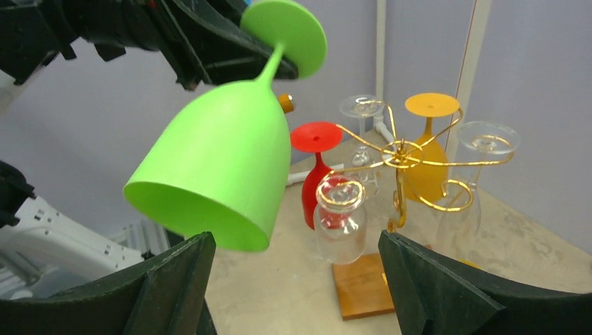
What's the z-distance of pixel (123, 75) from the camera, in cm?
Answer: About 61.7 cm
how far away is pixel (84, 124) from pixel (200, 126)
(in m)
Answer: About 0.628 m
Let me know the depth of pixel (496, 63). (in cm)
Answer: About 62.1 cm
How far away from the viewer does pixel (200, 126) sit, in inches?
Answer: About 5.9 in
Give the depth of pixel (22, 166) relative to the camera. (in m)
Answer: About 0.610 m
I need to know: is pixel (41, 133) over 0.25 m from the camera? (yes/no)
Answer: Yes
